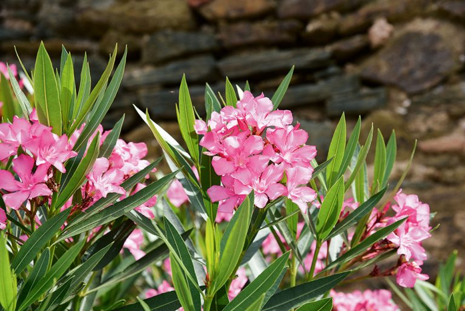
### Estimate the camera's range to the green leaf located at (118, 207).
~25.5 inches

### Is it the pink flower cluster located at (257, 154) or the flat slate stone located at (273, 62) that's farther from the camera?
the flat slate stone

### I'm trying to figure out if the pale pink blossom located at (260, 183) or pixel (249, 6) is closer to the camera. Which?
the pale pink blossom located at (260, 183)

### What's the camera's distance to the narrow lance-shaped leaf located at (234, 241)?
~22.8 inches

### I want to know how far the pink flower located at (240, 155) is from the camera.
~24.8 inches

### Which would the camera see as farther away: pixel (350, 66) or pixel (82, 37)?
pixel (82, 37)

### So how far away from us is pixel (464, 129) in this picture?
~64.4 inches

